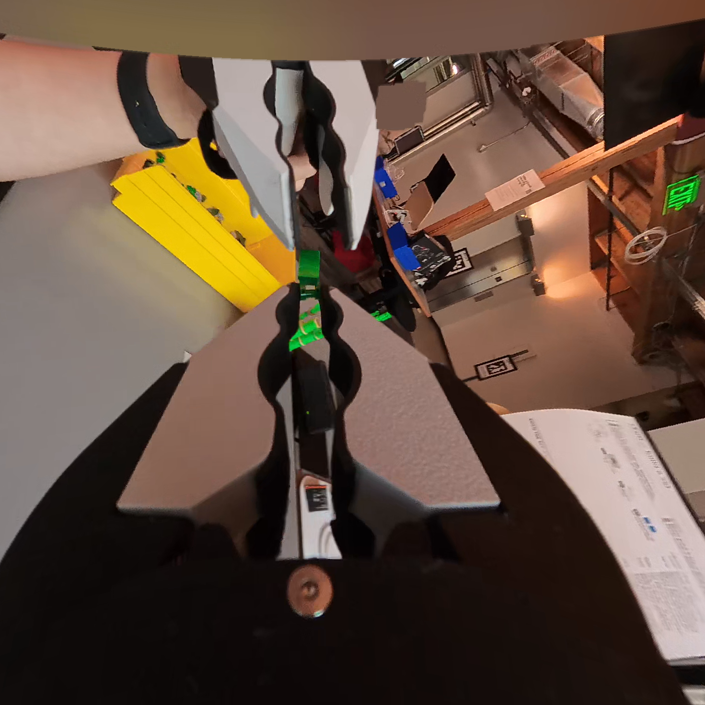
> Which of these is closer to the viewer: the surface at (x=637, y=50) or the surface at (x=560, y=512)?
the surface at (x=560, y=512)
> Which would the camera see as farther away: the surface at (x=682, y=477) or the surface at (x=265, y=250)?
the surface at (x=682, y=477)
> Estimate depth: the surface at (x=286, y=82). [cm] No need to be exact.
18cm
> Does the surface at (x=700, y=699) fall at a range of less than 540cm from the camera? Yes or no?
yes
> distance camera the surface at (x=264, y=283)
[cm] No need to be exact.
59cm
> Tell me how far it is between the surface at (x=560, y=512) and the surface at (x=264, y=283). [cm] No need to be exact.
57cm
